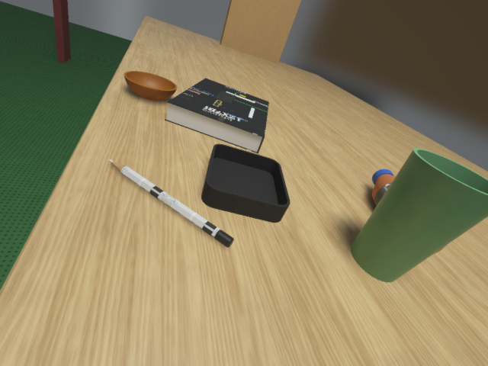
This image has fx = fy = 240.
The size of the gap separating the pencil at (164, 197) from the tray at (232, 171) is 2.2 centimetres.
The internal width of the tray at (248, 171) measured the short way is 8.1 centimetres.
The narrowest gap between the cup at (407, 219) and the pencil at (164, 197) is 12.5 centimetres.
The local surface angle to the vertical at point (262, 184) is 90°.
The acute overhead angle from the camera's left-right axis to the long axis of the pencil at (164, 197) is 29°.
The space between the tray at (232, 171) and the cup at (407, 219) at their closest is 7.4 centimetres.
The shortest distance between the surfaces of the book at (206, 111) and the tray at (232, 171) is 4.9 centimetres.
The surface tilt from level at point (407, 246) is 85°.
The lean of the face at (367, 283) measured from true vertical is 90°.
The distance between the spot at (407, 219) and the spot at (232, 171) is 18.0 centimetres.
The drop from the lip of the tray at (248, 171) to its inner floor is 1.9 centimetres.
